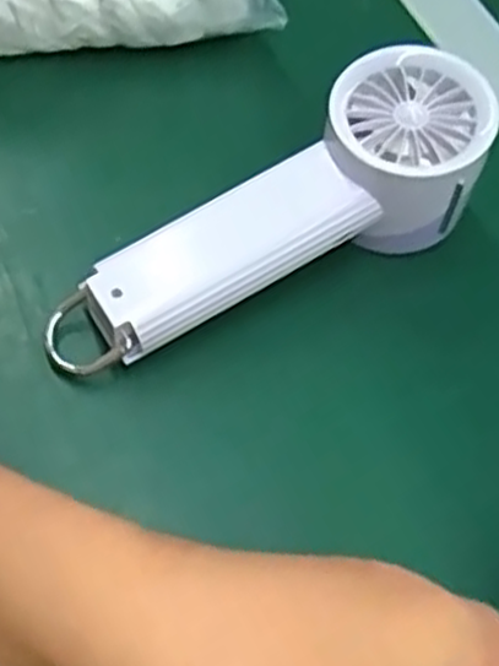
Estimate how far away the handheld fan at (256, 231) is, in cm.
35.7
